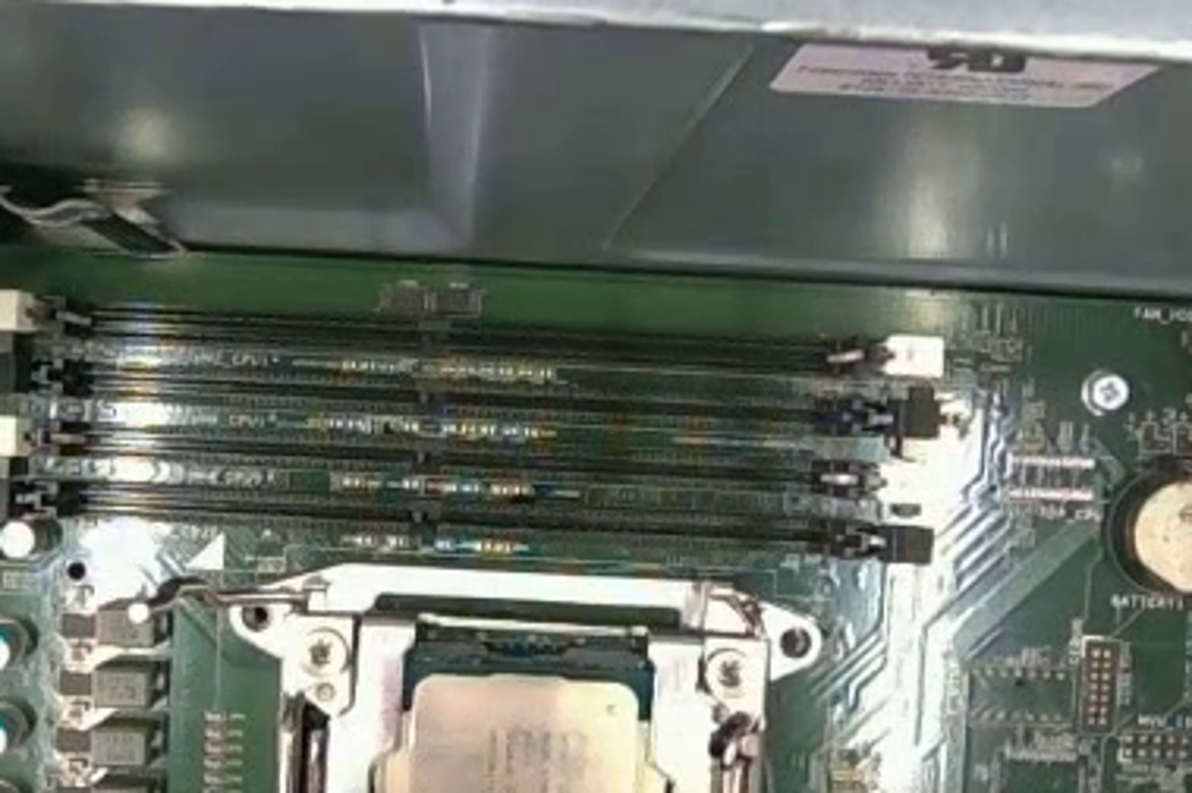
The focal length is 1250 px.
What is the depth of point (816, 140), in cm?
13.1
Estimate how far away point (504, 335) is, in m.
0.22
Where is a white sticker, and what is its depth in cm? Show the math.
Location: (948, 73)
Opposite edges: (788, 65), (1131, 84)
Apparent span = sqrt((1131 - 788)^2 + (84 - 65)^2) = 344 px
Actual span: about 3.0 cm
Depth = focal length * actual span / apparent span = 1250 * 3.0 / 344 = 10.9 cm
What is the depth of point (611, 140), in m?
0.14
